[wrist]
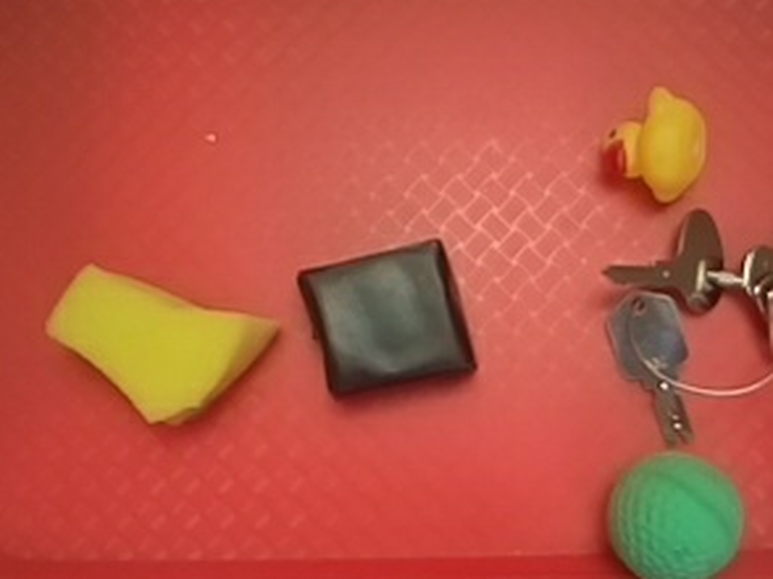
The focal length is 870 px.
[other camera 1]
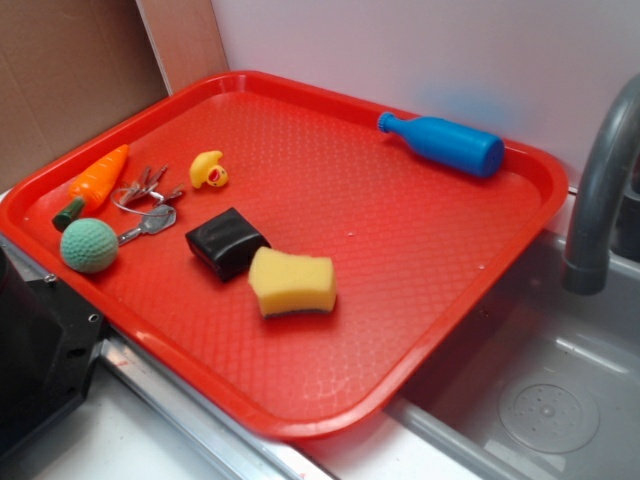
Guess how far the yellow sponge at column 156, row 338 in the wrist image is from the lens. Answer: Maybe 29 cm.
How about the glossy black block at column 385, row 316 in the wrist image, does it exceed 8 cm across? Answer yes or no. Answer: No
